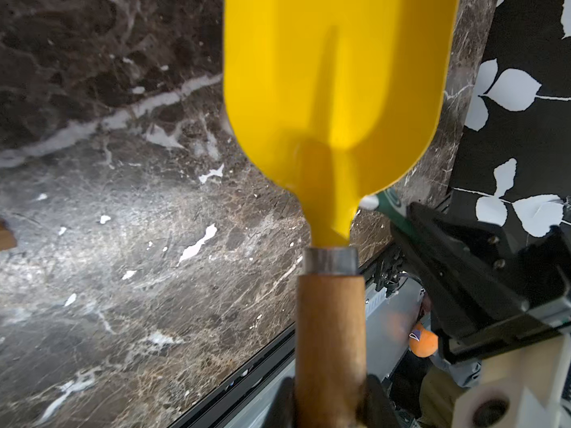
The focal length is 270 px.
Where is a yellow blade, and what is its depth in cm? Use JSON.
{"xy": [334, 70], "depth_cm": 8.9}
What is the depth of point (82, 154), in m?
0.12
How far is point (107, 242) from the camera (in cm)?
14.1
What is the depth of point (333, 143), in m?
0.09
